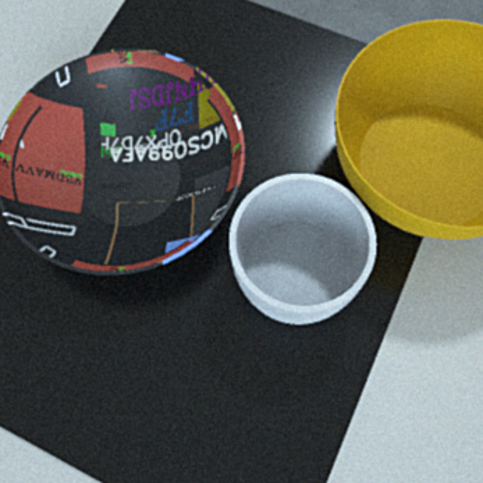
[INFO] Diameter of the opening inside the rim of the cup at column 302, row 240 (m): 0.083 metres
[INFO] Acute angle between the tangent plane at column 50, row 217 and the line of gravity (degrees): 51 degrees
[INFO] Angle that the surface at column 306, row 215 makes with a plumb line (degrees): 11 degrees
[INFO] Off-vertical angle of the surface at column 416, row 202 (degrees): 90 degrees
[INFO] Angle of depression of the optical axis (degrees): 71 degrees
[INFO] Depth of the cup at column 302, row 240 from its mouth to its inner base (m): 0.062 metres
